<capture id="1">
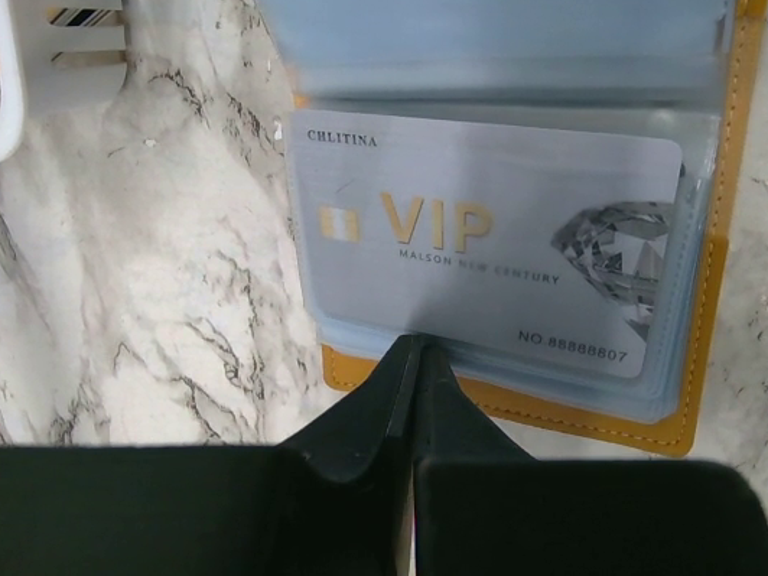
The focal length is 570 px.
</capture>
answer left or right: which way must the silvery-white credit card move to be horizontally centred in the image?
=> left
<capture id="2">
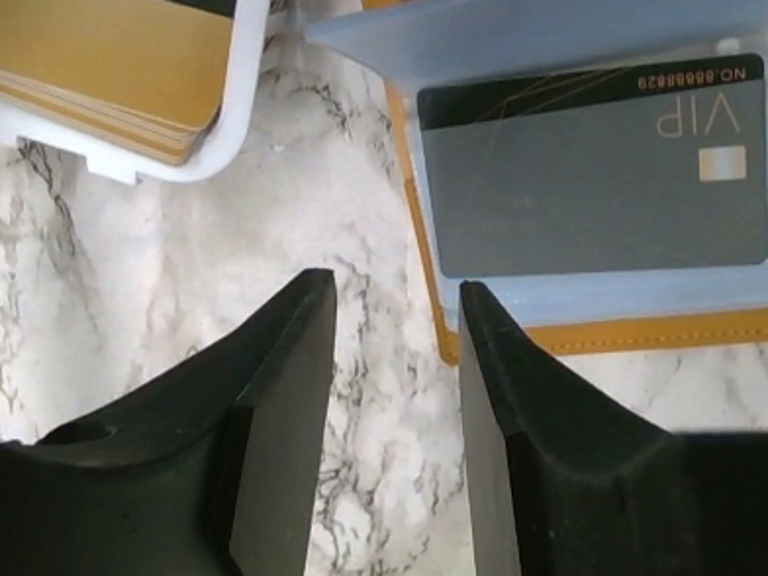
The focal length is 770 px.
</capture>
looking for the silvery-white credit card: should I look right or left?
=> right
